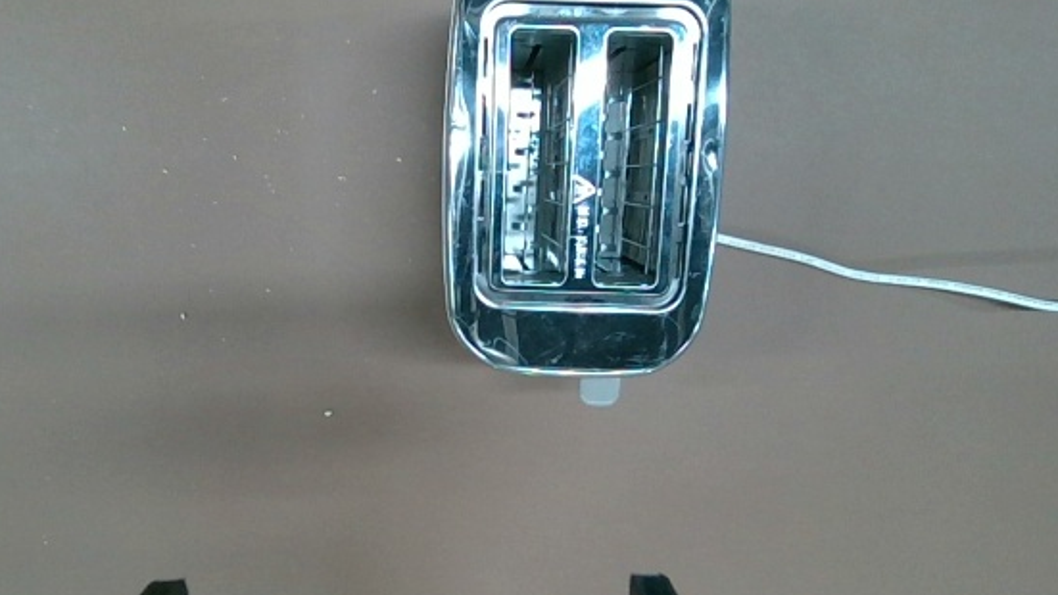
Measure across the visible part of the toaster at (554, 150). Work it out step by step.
Real span ≈ 15.5 cm
Edges: (444, 150), (724, 152)
Span in pixels = √((724 − 444)² + (152 − 150)²) = 280 px
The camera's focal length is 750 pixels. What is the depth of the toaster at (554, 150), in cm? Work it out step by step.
Depth = focal length × real span ÷ span in pixels = 750 × 15.5 ÷ 280 = 41.5 cm
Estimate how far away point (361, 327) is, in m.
0.613
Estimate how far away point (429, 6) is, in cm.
56.7
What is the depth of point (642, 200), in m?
0.445
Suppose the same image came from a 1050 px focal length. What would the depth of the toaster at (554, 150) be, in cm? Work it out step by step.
Depth = focal length × real span ÷ span in pixels = 1050 × 15.5 ÷ 280 = 58.1 cm
